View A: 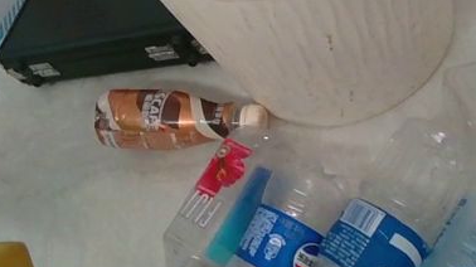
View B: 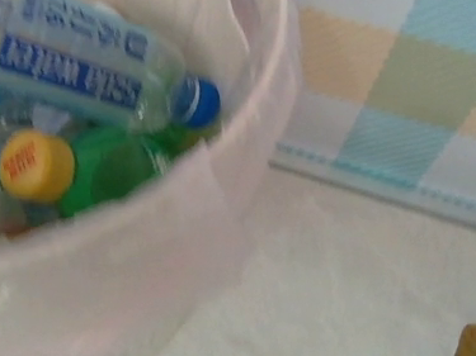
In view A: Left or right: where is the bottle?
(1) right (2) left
2
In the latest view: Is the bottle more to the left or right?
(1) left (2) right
1
